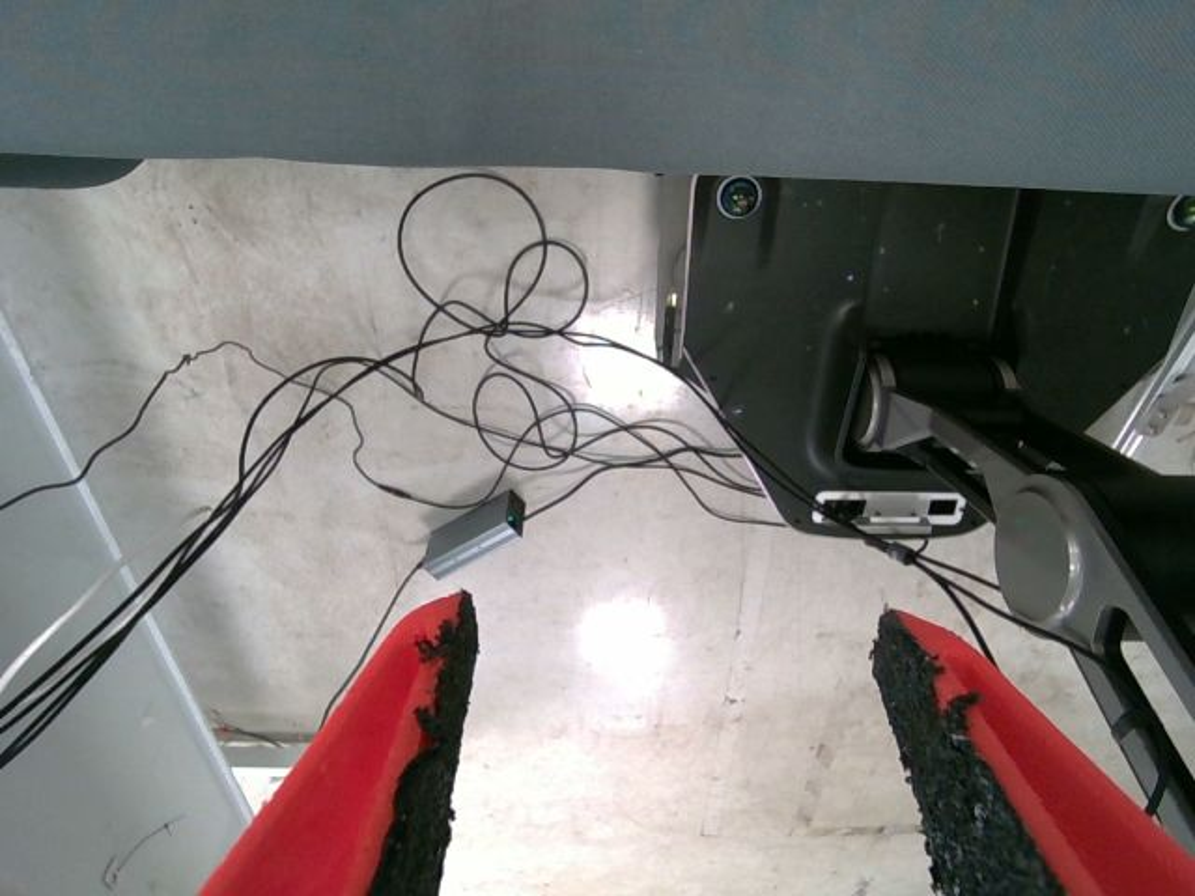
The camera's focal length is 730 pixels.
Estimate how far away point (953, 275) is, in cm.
87.7
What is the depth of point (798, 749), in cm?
194.2
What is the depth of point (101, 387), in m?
1.248
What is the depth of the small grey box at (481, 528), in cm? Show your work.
Actual size ≈ 21.7 cm
Edge pixels: (424, 559), (523, 507)
Apparent size = √((523 − 424)² + (559 − 507)²) = 112 px
Depth = focal length × actual size / apparent size = 730 × 21.7 / 112 = 141.4 cm
